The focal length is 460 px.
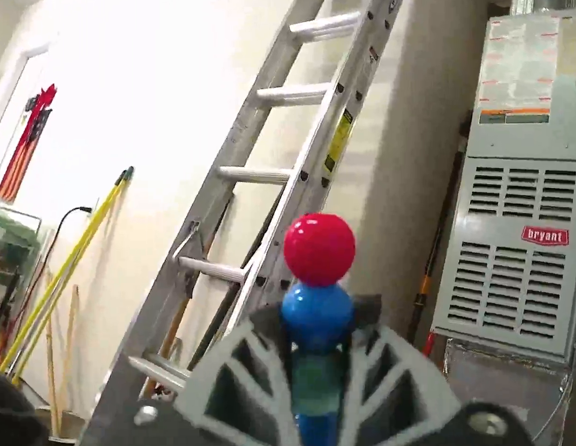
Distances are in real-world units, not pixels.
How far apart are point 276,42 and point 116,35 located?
1.799m

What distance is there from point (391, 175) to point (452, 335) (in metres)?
0.582

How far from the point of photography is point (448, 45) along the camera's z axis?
178.9cm

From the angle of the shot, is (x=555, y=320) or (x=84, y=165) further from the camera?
(x=84, y=165)

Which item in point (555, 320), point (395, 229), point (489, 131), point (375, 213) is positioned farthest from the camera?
point (395, 229)

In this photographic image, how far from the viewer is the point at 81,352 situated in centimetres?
208.1

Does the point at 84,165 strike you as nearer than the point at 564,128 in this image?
No

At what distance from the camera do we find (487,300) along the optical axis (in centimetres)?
115.9

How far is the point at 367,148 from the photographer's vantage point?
1489 mm

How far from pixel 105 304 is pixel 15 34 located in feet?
12.659

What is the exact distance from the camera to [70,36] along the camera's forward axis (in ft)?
11.316

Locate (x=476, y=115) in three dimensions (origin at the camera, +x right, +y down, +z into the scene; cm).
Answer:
(56.8, -32.4, 132.5)

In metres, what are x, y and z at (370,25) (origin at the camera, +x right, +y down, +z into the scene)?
(0.256, -0.624, 1.392)

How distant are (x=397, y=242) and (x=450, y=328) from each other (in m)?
0.463

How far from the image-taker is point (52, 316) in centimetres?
231.3

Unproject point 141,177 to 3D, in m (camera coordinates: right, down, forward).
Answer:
(-0.711, -0.217, 2.213)

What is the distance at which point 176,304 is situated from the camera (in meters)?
1.377

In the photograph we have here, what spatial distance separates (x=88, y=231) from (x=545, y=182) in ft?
6.619

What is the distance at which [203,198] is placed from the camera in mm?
1443

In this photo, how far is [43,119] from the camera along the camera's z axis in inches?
127.57

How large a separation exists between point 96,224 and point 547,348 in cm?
201.5

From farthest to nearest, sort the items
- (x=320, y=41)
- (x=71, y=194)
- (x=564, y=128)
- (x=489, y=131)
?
1. (x=71, y=194)
2. (x=320, y=41)
3. (x=489, y=131)
4. (x=564, y=128)
